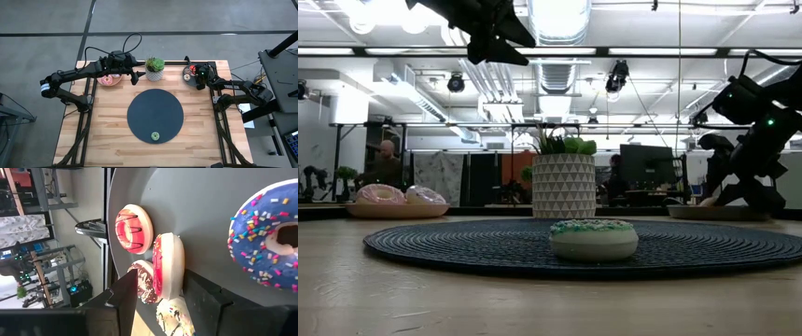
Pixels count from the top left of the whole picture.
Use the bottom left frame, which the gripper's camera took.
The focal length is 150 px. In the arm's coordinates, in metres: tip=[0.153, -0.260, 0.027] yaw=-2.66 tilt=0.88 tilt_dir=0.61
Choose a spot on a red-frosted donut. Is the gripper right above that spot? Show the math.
Red-frosted donut: pixel (168, 263)
Spot straight below the gripper: (162, 277)
Error right in the picture: about 0.003 m
Error up in the picture: about 0.013 m
Picture right, in the arm's axes = (cos(yaw), sin(yaw)) = (cos(-2.66), sin(-2.66)) = (-0.886, -0.463)
Picture up, in the arm's axes = (-sin(yaw), cos(yaw)) = (0.463, -0.886)
Move = error right * picture right + error up * picture up = 0.003 * (-0.886, -0.463) + 0.013 * (0.463, -0.886) = (0.003, -0.013) m
Goal = tip + move = (0.153, -0.260) + (0.003, -0.013) = (0.156, -0.273) m
Distance to move = sqrt(0.003^2 + (-0.013)^2) = 0.013 m
Lined up (within 0.02 m)? 0.013 < 0.02, so yes
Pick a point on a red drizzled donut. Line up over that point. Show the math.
Red drizzled donut: pixel (134, 229)
Spot straight below the gripper: (162, 277)
Error right in the picture: about -0.048 m
Error up in the picture: about 0.022 m
Picture right, in the arm's axes = (cos(yaw), sin(yaw)) = (cos(-2.66), sin(-2.66)) = (-0.886, -0.463)
Picture up, in the arm's axes = (-sin(yaw), cos(yaw)) = (0.463, -0.886)
Move = error right * picture right + error up * picture up = -0.048 * (-0.886, -0.463) + 0.022 * (0.463, -0.886) = (0.053, 0.003) m
Goal = tip + move = (0.153, -0.260) + (0.053, 0.003) = (0.206, -0.257) m
Distance to move = sqrt(0.053^2 + 0.003^2) = 0.053 m
Lined up already (within 0.02 m)? 0.053 >= 0.02, so no
